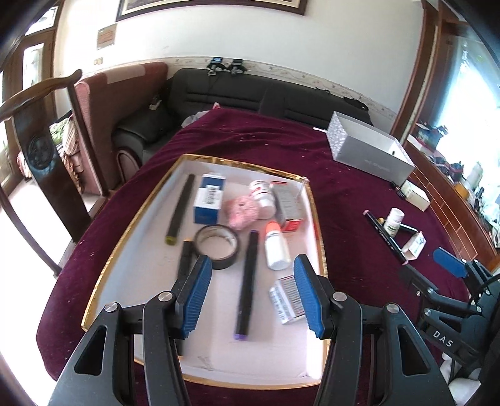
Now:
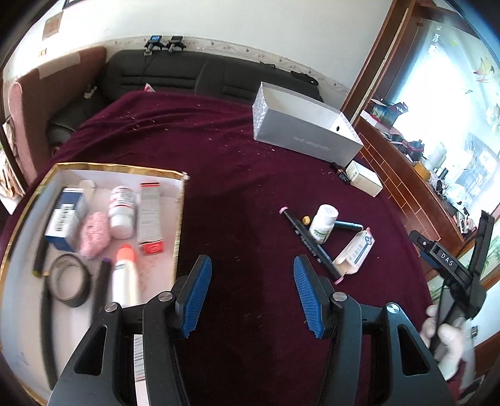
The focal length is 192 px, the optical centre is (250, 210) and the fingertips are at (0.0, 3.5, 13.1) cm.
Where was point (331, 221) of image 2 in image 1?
[399, 219]
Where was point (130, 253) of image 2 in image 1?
[277, 227]
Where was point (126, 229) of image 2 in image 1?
[271, 210]
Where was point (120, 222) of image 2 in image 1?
[268, 204]
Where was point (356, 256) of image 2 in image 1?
[415, 249]
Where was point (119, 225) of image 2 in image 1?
[268, 206]
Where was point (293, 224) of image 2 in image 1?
[374, 221]
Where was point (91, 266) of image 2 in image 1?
[239, 236]
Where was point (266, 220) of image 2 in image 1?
[355, 218]
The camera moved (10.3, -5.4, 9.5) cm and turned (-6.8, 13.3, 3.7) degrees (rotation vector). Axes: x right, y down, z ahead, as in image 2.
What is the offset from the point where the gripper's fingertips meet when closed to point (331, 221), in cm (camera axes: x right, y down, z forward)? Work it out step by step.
Same point in image 1: (399, 219)
Lens distortion: large, but it has little effect on this depth
Corrected for the turn = (399, 219) rotated by (6.8, -13.3, -3.7) degrees = (338, 189)
Disparity in y = 189 − 221 = -32 px
Pixels from centre = 189 − 210 = -21 px
Depth = (focal length × move down − pixels from centre × move ahead) ÷ disparity = (192 × (-5.4) − (-21) × 9.5) ÷ (-32) = (-1036.8 − (-199.5)) ÷ (-32) = -837.3 ÷ (-32) = 26.2 cm
Right of the camera ≈ 11.7 cm
Down from the camera ≈ 1.5 cm
Offset = (right, down, depth) − fingertips = (11.7, 1.5, 26.2) − (0.0, 3.5, 13.1) = (11.7, -2.0, 13.1) cm
Between the fingers? no
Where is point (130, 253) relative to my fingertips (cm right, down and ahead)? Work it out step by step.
Same point in image 1: (277, 227)
Lens distortion: too large to triangulate
Estimated depth ≈ 17.0 cm
Right of the camera ≈ -12.6 cm
Down from the camera ≈ 4.4 cm
Offset = (right, down, depth) − fingertips = (-12.6, 4.4, 17.0) − (0.0, 3.5, 13.1) = (-12.6, 0.9, 3.9) cm
Between the fingers? no
